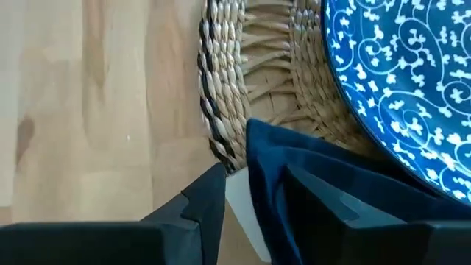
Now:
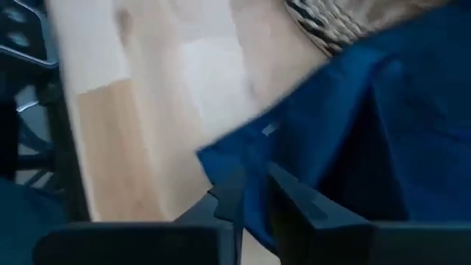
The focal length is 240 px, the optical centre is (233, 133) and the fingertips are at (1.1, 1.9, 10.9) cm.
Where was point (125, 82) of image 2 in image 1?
[7, 209]
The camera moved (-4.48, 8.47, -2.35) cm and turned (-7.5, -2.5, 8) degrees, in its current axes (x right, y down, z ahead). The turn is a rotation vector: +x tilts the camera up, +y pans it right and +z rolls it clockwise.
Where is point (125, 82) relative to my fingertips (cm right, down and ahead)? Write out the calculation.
Same point in image 1: (7, 209)
Lens distortion: small
Without the rotation = (7, 209) rotated by (7.5, 2.5, -8) degrees = (44, 201)
Parallax in y = 201 - 82 = 119 px
Pixels from centre = 201 - 133 = 68 px
Depth = (focal length × move down - pixels from centre × move ahead) / parallax = (240 × 8.47 - 68 × (-2.35)) / 119 = (2032.8 - (-159.8)) / 119 = 2192.6 / 119 = 18.4 cm
Right of the camera = (x - centre x) × depth / focal length = (125 - 233) × 18.4 / 240 = -8.3 cm
Down from the camera = (y - centre y) × depth / focal length = (82 - 133) × 18.4 / 240 = -3.9 cm
From the fingertips = (right, down, depth) - fingertips = (-8.3, -3.9, 18.4) - (1.1, 1.9, 10.9) = (-9.4, -5.8, 7.5) cm
Between the fingers? no
